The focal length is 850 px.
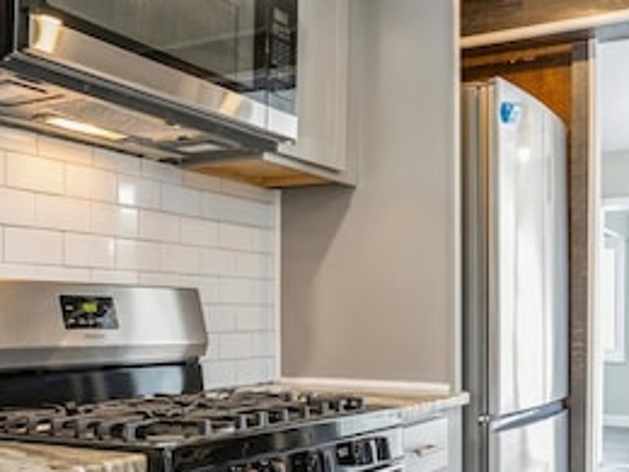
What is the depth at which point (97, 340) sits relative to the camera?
195cm

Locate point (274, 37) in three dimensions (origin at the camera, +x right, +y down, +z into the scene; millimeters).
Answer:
(-91, -467, 2094)

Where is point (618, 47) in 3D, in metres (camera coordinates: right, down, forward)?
(1.41, -0.87, 3.98)

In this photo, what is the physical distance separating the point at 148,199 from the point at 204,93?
0.49m

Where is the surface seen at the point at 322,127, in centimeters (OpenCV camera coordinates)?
(3, -30, 242)

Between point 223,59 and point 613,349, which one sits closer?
point 223,59

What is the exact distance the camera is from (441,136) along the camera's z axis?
244 centimetres

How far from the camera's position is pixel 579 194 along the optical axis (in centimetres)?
308

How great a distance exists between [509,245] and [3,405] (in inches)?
58.9

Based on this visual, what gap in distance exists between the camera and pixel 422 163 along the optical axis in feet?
8.12

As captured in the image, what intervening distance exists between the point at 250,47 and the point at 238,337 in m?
0.88

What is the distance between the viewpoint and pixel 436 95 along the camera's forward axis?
8.10 feet

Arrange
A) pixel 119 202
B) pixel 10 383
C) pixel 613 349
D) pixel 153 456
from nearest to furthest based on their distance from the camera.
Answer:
pixel 153 456 → pixel 10 383 → pixel 119 202 → pixel 613 349

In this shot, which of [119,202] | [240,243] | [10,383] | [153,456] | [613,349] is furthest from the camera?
[613,349]

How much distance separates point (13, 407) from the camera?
173 centimetres

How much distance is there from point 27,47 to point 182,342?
930 millimetres

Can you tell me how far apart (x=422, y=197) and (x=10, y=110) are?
3.81 feet

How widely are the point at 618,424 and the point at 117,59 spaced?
25.0 feet

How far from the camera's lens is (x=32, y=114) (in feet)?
5.92

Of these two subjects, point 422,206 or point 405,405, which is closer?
point 405,405

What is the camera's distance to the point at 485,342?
96.8 inches

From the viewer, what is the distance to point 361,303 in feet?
8.31
